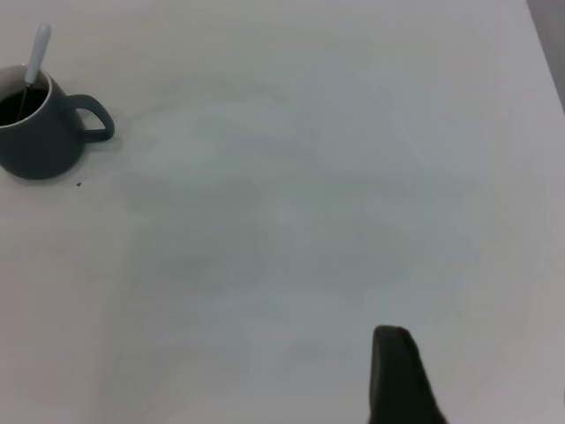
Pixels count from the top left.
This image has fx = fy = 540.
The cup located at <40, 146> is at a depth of 52.6 centimeters.
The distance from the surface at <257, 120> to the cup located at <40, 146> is 22.5 centimeters.
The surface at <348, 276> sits 51.4 centimeters from the camera.
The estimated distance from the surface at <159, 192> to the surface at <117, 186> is 4.4 centimeters.
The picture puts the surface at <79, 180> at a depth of 56.7 centimeters.
